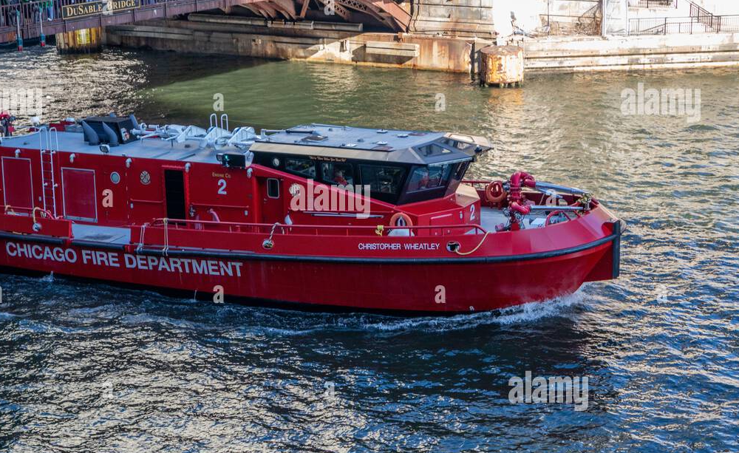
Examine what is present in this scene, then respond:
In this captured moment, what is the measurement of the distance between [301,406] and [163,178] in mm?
8905

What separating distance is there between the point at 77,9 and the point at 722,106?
29061mm

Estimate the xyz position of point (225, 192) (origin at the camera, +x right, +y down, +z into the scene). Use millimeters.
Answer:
(-3898, -922, 31142)

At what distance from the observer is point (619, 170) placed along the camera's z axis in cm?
4383

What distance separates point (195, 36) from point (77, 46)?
7.21m

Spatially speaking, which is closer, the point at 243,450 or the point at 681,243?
the point at 243,450

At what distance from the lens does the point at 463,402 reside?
26109 mm

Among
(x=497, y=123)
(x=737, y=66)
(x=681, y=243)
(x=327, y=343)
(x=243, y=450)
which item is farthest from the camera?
(x=737, y=66)

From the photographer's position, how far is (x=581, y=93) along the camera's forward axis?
187 feet

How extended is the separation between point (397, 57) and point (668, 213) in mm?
28407

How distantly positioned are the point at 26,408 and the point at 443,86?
36.9 meters

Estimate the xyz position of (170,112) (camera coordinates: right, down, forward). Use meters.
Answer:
(-9.29, -5.31, 53.53)

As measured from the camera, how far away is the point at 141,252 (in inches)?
1224

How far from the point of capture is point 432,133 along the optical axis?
31.5 metres

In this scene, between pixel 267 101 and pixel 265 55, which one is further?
pixel 265 55

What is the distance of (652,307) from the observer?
31263 millimetres

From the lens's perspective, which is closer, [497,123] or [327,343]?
[327,343]

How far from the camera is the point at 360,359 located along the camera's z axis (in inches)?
1106

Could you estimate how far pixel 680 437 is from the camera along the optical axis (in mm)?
24600

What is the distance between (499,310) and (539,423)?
490 centimetres

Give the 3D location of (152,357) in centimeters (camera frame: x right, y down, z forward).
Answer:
(-536, 323, 2830)

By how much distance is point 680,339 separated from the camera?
96.2 feet

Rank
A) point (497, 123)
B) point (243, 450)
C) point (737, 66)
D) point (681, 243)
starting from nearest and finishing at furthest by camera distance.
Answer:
1. point (243, 450)
2. point (681, 243)
3. point (497, 123)
4. point (737, 66)
